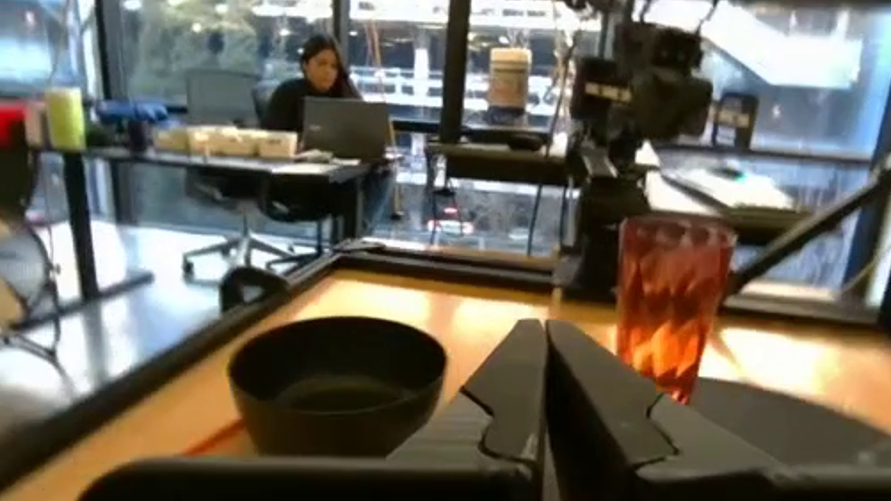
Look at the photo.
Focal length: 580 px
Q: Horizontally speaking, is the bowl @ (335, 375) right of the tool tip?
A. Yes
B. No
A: B
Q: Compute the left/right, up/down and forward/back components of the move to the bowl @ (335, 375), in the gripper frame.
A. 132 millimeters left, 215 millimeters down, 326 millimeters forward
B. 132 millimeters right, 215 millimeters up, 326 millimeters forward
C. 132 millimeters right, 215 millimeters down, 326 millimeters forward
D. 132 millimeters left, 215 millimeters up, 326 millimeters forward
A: A
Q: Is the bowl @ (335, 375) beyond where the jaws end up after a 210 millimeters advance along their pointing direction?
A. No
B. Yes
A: B
